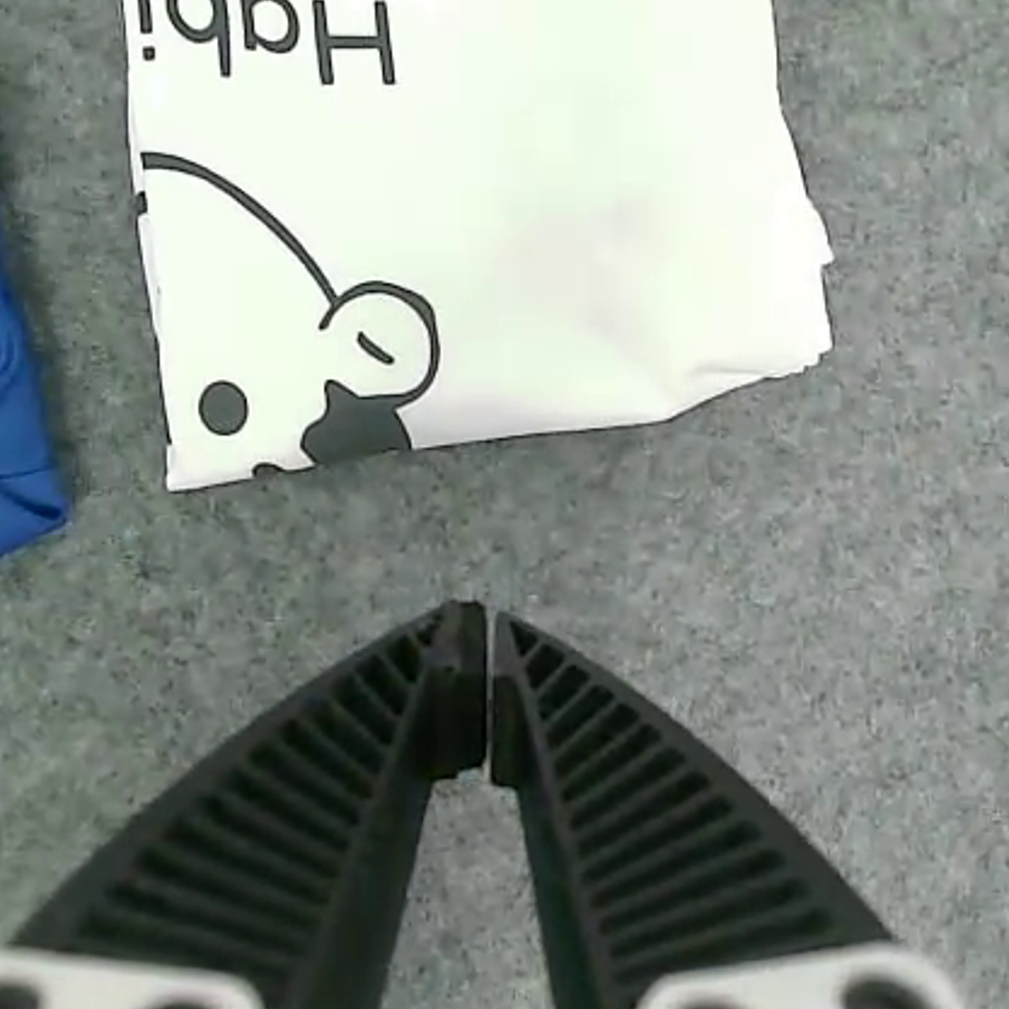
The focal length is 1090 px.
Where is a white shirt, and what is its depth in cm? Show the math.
Position in the image: (465, 168)
Edge pixels: (134, 184), (781, 108)
Apparent size = √((781 − 134)² + (184 − 108)²) = 651 px
Physical size ≈ 13.9 cm
Distance = focal length × physical size / apparent size = 1090 × 13.9 / 651 = 23.3 cm
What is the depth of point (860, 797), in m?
0.265
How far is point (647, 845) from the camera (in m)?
0.094
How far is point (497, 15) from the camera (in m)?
0.244
